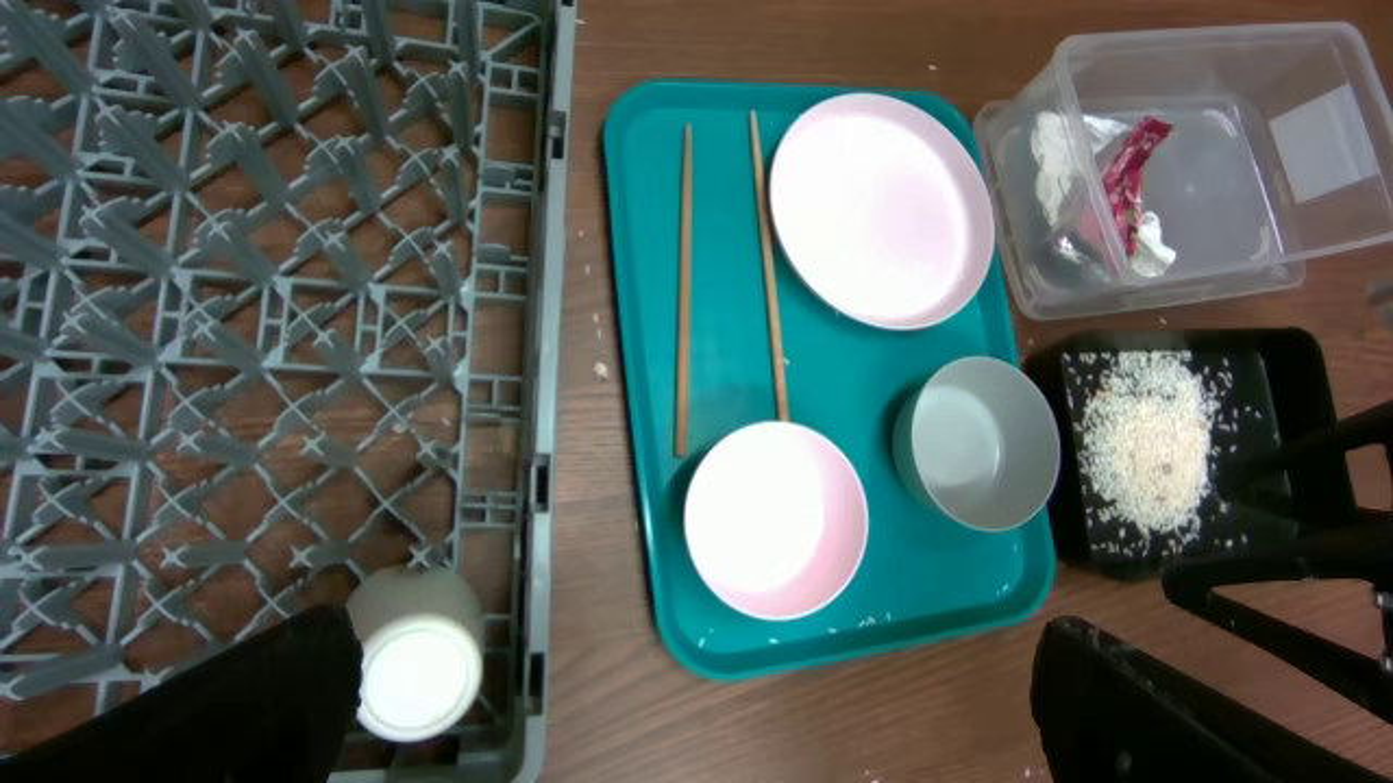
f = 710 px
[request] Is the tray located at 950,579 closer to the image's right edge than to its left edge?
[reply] yes
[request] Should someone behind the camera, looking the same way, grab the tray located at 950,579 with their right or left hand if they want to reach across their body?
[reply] left
